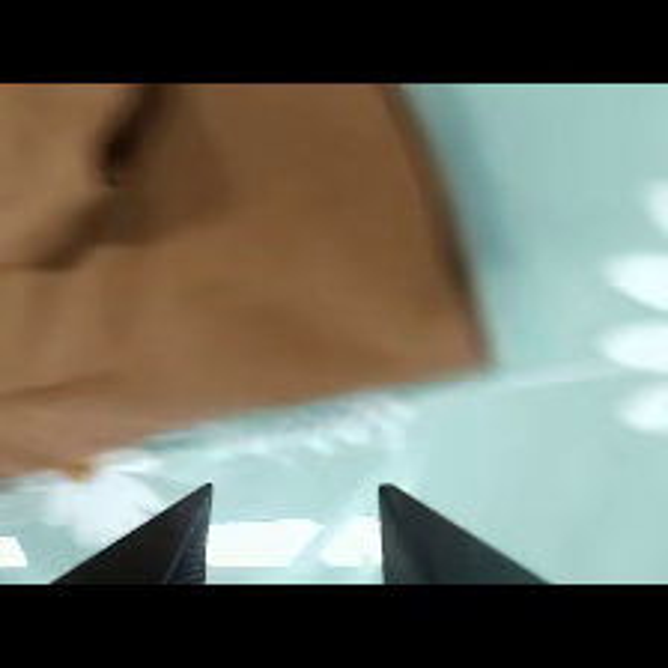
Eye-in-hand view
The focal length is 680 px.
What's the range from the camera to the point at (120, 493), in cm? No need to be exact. It's roughly 36 centimetres from the lens.
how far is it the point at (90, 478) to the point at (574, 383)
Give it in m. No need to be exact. Roughly 0.25 metres.
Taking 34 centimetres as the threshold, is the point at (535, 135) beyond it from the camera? No.
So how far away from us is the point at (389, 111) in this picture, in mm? About 208 millimetres from the camera.
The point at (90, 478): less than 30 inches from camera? Yes.
